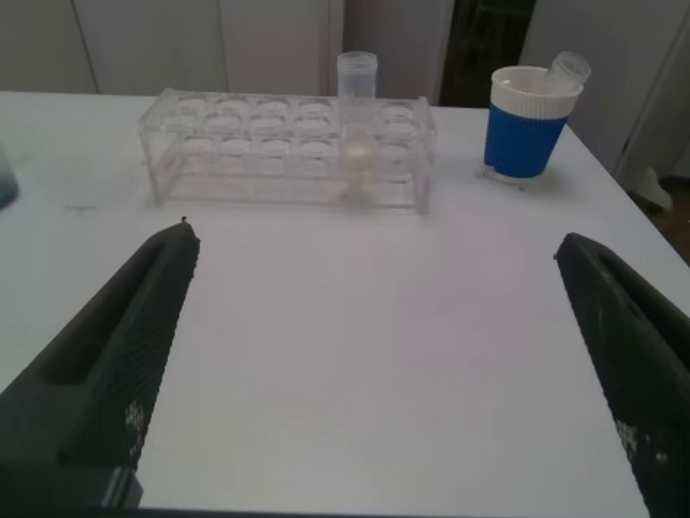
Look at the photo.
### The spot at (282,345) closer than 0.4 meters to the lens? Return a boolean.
true

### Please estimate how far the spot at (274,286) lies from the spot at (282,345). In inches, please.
2.1 inches

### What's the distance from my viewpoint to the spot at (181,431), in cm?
24.9 centimeters

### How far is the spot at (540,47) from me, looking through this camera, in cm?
144.3 centimeters

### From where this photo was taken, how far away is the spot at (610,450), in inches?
9.8 inches

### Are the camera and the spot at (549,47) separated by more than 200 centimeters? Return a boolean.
false

